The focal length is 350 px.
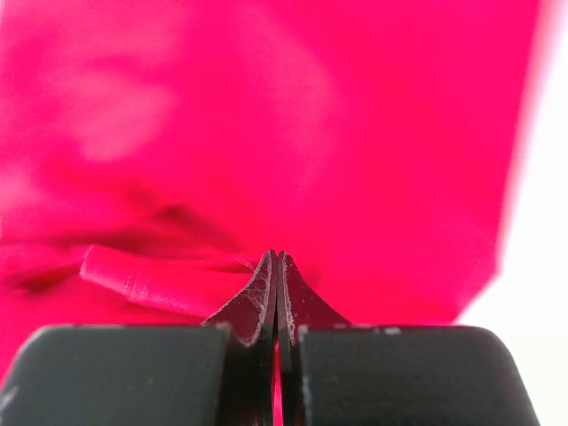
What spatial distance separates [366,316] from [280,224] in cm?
6.5

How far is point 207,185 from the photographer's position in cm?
17.0

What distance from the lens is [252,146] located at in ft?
0.536

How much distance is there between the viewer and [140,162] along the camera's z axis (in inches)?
6.50

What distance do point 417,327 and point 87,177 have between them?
6.93 inches

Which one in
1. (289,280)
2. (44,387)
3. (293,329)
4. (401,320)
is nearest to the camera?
(44,387)

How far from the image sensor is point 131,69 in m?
0.157

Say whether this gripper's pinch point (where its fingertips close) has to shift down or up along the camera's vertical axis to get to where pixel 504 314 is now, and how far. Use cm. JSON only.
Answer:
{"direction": "down", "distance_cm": 2.9}

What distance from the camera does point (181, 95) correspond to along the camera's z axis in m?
0.157

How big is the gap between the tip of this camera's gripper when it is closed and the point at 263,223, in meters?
0.031

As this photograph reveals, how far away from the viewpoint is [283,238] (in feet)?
0.573

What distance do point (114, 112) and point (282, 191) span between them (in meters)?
0.089

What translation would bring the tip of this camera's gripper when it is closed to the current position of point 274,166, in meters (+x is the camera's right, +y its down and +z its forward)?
(-0.002, -0.043, 0.016)

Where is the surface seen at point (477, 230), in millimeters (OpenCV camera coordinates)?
(90, 8, 159)

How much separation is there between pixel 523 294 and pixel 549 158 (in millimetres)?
66

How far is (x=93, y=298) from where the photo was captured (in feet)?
0.628

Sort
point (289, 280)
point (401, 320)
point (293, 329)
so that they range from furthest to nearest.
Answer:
point (401, 320) → point (289, 280) → point (293, 329)

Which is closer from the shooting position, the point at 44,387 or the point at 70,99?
the point at 44,387

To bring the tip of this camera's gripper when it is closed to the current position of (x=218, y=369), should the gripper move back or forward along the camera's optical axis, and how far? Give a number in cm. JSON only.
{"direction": "back", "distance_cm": 11.6}

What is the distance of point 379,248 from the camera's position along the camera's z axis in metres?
0.170

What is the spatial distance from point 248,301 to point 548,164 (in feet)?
0.448

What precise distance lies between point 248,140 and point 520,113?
0.116 meters

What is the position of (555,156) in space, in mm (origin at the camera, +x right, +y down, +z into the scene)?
(112, -23, 141)

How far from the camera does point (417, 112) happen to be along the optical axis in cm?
14.8

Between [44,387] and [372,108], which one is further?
[372,108]

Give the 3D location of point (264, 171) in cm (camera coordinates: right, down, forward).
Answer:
(-0.8, -2.0, 16.7)

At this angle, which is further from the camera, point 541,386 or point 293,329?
point 541,386
